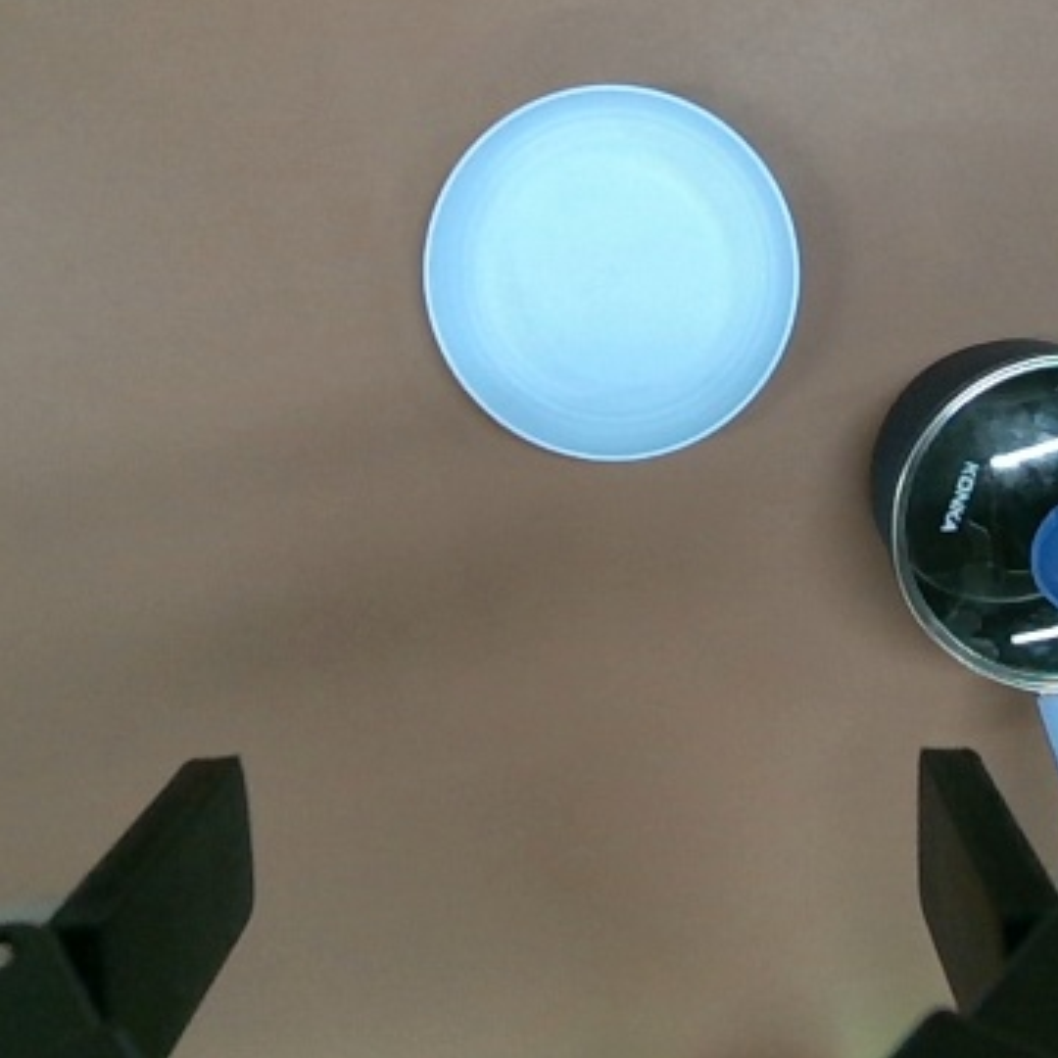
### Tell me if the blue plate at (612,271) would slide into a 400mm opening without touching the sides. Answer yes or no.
Yes

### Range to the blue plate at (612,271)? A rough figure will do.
About 63cm

